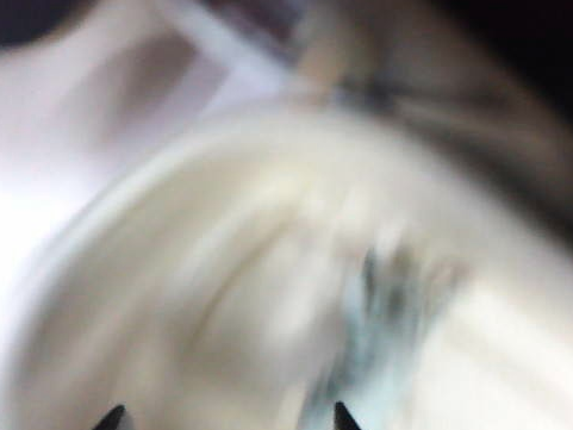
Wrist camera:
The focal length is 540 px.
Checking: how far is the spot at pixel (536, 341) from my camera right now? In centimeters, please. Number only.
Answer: 14.7
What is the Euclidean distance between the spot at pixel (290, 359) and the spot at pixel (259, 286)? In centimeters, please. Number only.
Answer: 2.3
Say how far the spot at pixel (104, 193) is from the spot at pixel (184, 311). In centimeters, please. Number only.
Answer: 3.8
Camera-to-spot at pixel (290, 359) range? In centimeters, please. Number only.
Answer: 15.0
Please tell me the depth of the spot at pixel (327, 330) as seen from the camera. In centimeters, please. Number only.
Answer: 14.8
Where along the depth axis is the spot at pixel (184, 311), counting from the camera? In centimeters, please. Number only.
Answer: 14.8
